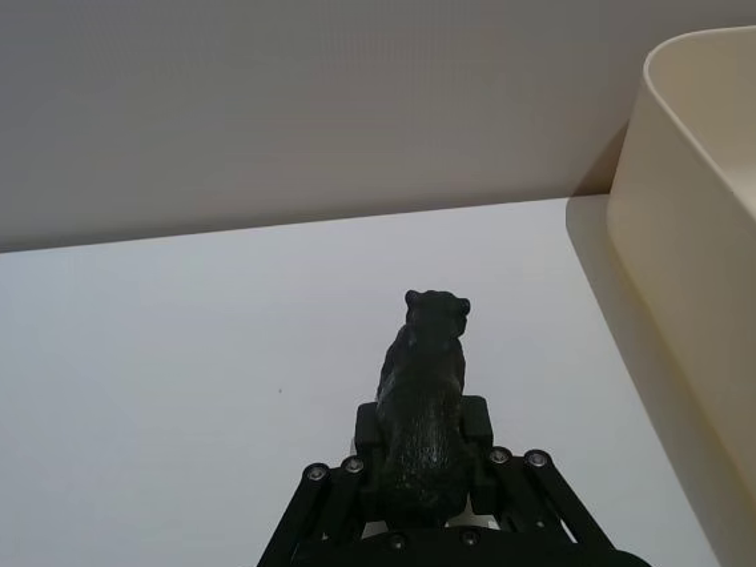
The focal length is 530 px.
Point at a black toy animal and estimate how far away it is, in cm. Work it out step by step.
Location: (419, 389)
Edge pixels: (377, 409), (461, 407)
Apparent size = sqrt((461 - 377)^2 + (409 - 407)^2) = 84 px
Real size ≈ 2.4 cm
Depth = focal length * real size / apparent size = 530 * 2.4 / 84 = 15.1 cm
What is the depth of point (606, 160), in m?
0.268
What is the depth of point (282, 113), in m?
0.221
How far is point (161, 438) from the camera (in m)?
0.181
